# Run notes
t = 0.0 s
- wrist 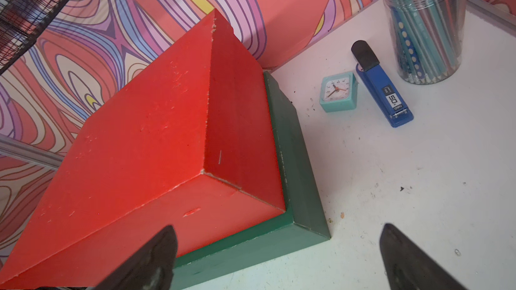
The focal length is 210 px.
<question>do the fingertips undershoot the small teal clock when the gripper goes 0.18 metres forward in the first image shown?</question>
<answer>yes</answer>
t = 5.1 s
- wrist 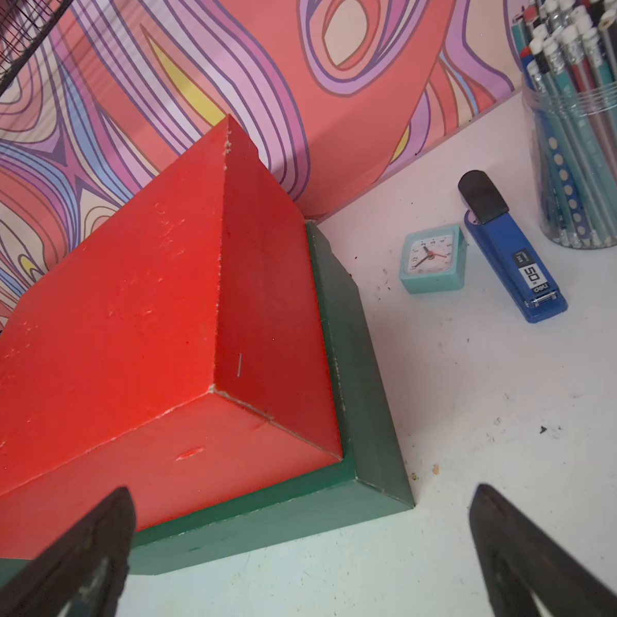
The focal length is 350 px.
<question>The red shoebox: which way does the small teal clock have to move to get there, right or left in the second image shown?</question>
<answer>left</answer>
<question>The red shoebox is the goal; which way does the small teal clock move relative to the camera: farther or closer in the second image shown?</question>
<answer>closer</answer>
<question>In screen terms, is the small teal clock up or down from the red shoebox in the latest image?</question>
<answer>up</answer>
